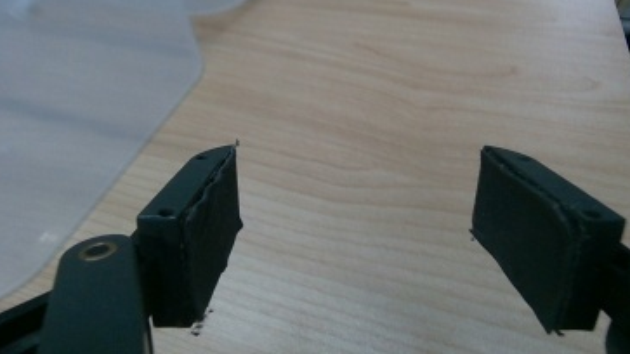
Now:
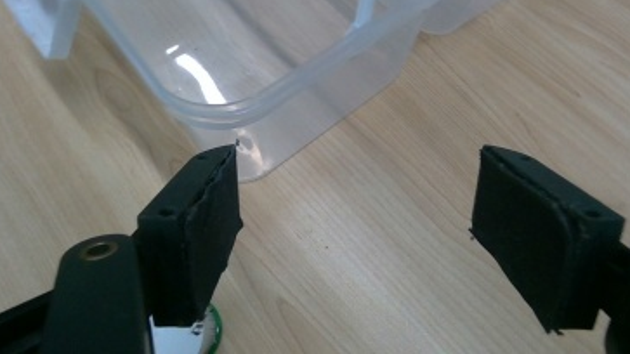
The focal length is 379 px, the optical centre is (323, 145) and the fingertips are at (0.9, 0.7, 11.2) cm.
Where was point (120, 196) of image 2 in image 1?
out of view
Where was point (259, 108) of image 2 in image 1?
out of view
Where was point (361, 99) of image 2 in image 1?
[165, 112]
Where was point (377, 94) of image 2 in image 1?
[185, 98]
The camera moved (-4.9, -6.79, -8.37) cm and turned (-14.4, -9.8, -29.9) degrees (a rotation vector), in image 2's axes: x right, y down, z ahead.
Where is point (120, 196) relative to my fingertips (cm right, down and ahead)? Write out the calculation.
Match in image 1: out of view, so can't triangulate
Estimated depth ≈ 24.3 cm
Right of the camera = (x - centre x) × depth / focal length = (120 - 323) × 24.3 / 379 = -13.0 cm
Down from the camera = (y - centre y) × depth / focal length = (196 - 145) × 24.3 / 379 = 3.3 cm
From the fingertips = (right, down, depth) - fingertips = (-13.0, 3.3, 24.3) - (0.9, 0.7, 11.2) = (-13.9, 2.6, 13.1) cm
Between the fingers? no
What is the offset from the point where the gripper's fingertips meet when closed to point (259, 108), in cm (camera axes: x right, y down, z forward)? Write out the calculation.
Match in image 1: out of view, so can't triangulate
Estimated depth ≈ 17.1 cm
Right of the camera = (x - centre x) × depth / focal length = (259 - 323) × 17.1 / 379 = -2.9 cm
Down from the camera = (y - centre y) × depth / focal length = (108 - 145) × 17.1 / 379 = -1.7 cm
From the fingertips = (right, down, depth) - fingertips = (-2.9, -1.7, 17.1) - (0.9, 0.7, 11.2) = (-3.8, -2.4, 5.9) cm
Between the fingers? no
